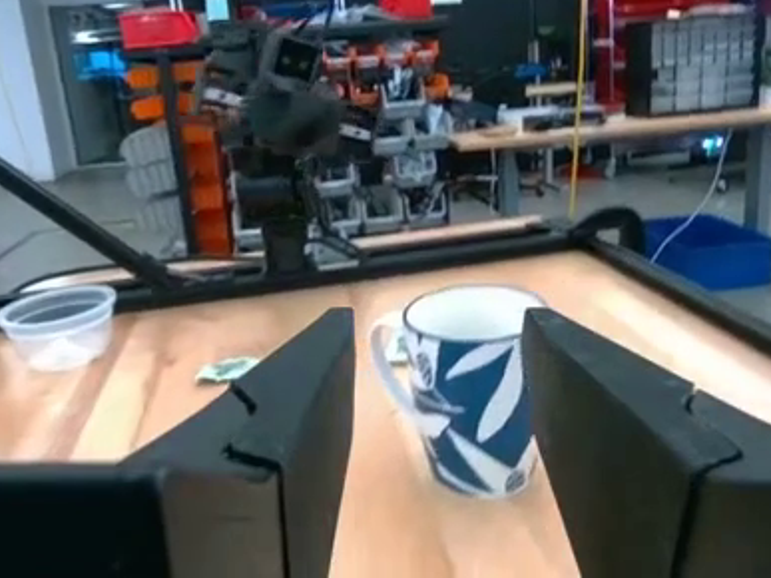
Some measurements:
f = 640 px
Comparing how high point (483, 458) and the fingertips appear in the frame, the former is lower.
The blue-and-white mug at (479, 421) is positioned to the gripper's right.
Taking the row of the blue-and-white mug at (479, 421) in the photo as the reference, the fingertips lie above it.
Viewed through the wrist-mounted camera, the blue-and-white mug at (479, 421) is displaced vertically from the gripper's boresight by 16.7 cm down.
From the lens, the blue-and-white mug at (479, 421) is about 34.6 cm away.
